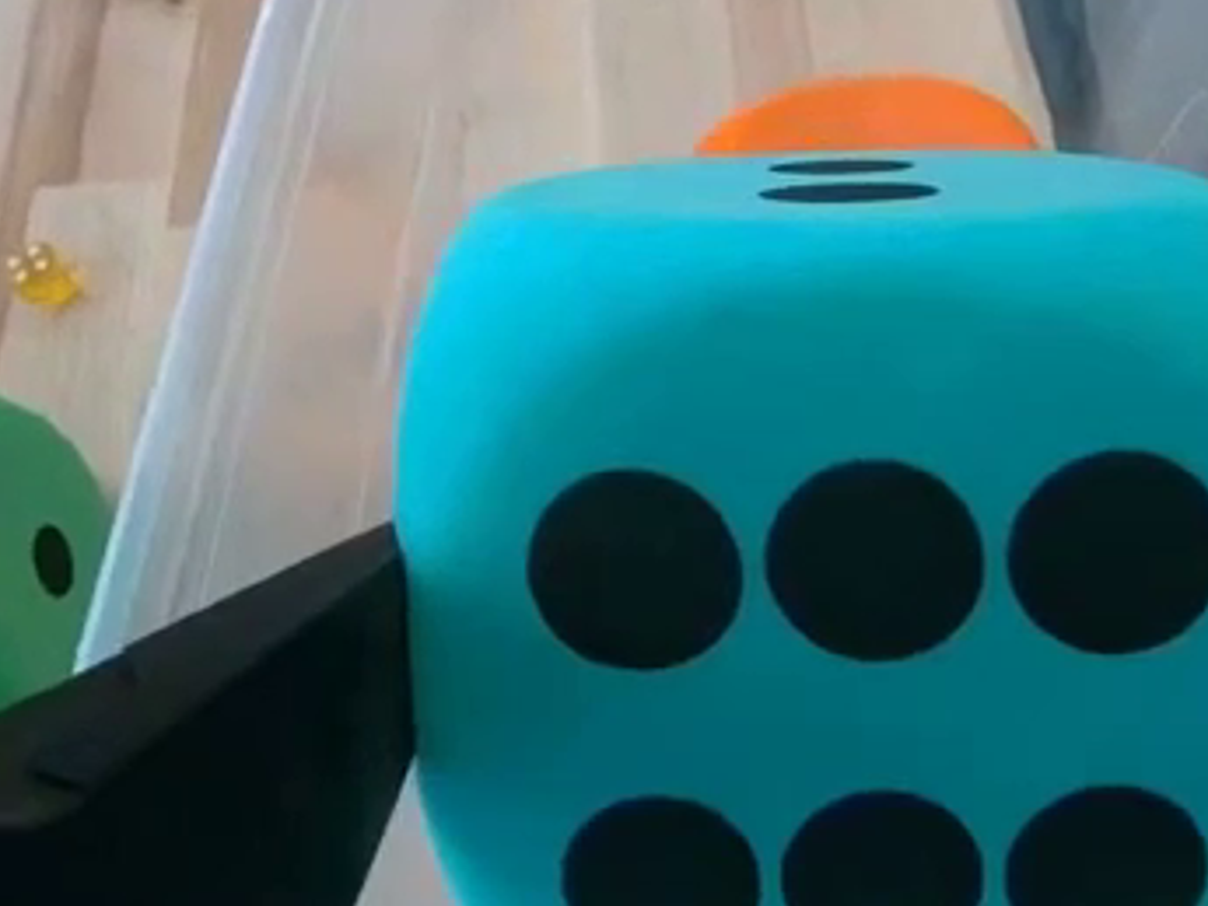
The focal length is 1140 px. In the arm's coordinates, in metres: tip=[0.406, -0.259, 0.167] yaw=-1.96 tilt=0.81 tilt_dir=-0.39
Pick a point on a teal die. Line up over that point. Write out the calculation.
Teal die: pixel (877, 515)
Going straight down, the gripper lands at: (864, 552)
Offset right in the picture ~ -0.002 m
Offset up in the picture ~ -0.004 m
Picture right, in the arm's axes = (cos(yaw), sin(yaw)) = (cos(-1.96), sin(-1.96)) = (-0.379, -0.925)
Picture up, in the arm's axes = (-sin(yaw), cos(yaw)) = (0.925, -0.379)
Move = offset right * picture right + offset up * picture up = -0.002 * (-0.379, -0.925) + (-0.004) * (0.925, -0.379) = (-0.003, 0.003) m
New position = tip + move = (0.406, -0.259) + (-0.003, 0.003) = (0.403, -0.256) m
Distance to move = sqrt((-0.003)**2 + 0.003**2) = 0.004 m
Lined up before the move (within 0.02 m)? 0.004 < 0.02, so yes
